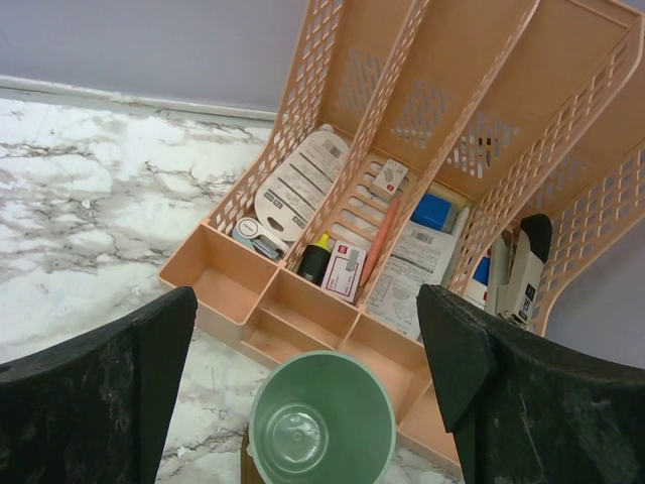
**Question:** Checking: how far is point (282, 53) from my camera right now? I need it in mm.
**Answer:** The depth is 493 millimetres.

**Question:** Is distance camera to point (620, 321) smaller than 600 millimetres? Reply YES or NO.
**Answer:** YES

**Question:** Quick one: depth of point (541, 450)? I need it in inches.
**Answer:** Approximately 2.7 inches.

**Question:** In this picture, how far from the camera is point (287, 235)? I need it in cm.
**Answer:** It's roughly 44.6 centimetres from the lens.

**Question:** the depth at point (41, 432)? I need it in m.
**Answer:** Maybe 0.066 metres.

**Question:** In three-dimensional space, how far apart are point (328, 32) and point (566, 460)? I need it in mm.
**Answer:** Best guess: 417 millimetres.

